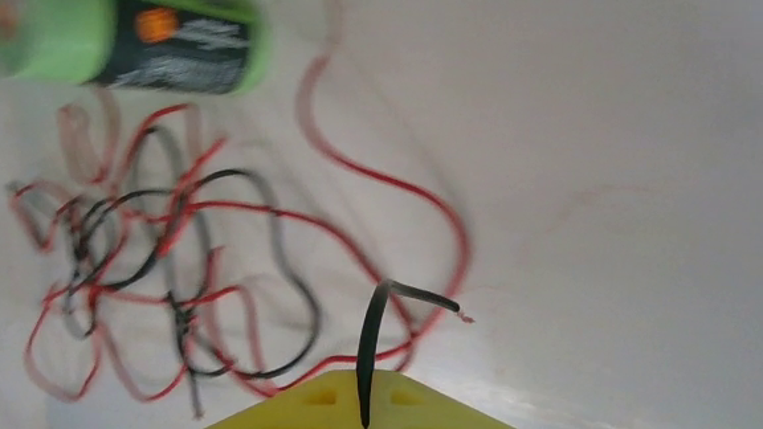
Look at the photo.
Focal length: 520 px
**If I'm looking through this camera, how far away is the black label at (167, 47)? Reply in plain English.**
Seen from the camera, the black label at (167, 47) lies at a depth of 21.0 cm.

**Can you estimate how wide the black label at (167, 47) actually is? Reply in plain English.**
The breadth of the black label at (167, 47) is about 3.4 cm.

